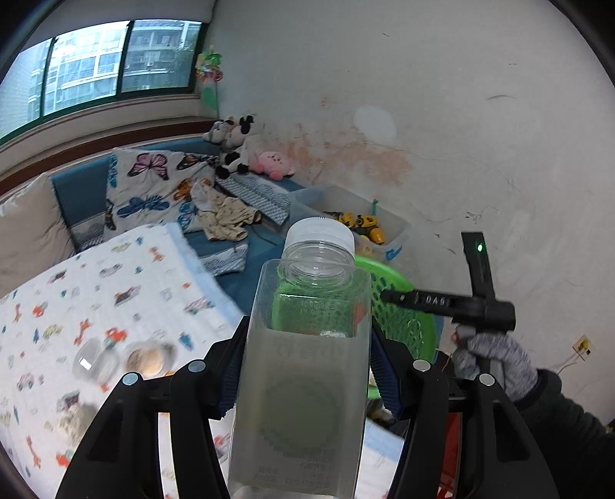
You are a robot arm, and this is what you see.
Looking at the spot at pixel [416, 431] and the green basket at [403, 318], what sits nearer the lens is the spot at pixel [416, 431].
Relative to the camera, the spot at pixel [248, 452] sits at a depth of 0.067 m.
Looking through the camera, the spot at pixel [247, 95] is about 1.168 m away.
The distance from the camera to the spot at pixel [163, 148] is 0.979 m.
From the viewpoint of this photo, the spot at pixel [436, 172] is 0.759 m away.
The range from the camera to the spot at pixel [297, 402] is 0.077 m.
The spot at pixel [137, 209] lies at roughly 0.861 m from the camera.
